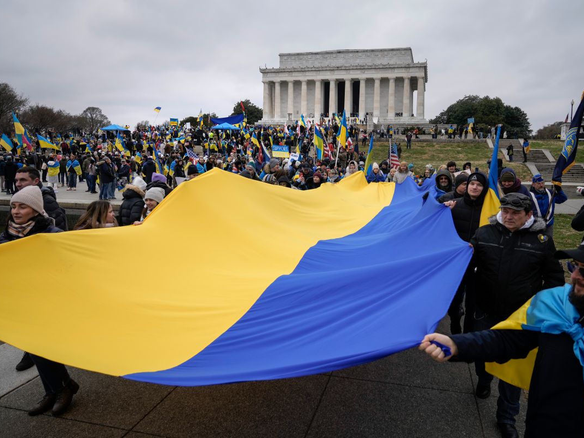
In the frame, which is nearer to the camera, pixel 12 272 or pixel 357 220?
pixel 12 272

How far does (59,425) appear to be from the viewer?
10.9 feet

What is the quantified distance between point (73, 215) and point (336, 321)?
13.1 meters

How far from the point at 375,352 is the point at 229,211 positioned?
322cm

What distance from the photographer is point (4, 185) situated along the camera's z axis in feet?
59.7

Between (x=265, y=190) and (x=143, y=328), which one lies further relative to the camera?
(x=265, y=190)

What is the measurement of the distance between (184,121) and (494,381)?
63.2m

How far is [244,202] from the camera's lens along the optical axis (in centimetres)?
549

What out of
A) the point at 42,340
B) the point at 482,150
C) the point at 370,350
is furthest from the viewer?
the point at 482,150

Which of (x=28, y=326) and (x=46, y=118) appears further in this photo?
(x=46, y=118)

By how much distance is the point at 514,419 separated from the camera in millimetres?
3196

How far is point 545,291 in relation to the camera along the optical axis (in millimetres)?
2082

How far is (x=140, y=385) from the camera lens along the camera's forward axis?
3.94 metres

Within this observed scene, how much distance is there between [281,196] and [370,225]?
153cm

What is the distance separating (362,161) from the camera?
24.0 m

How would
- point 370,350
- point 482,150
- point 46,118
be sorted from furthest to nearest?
1. point 46,118
2. point 482,150
3. point 370,350

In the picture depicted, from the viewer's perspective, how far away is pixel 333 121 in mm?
42056

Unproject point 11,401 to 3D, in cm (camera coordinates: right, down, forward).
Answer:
(-254, 165, 366)

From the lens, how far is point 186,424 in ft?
11.0

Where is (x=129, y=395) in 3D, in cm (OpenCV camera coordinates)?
(-153, 166, 376)

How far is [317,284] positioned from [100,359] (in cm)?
165

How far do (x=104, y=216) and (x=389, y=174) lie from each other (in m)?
10.7

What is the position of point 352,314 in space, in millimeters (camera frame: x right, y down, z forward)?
(442, 692, 2836)
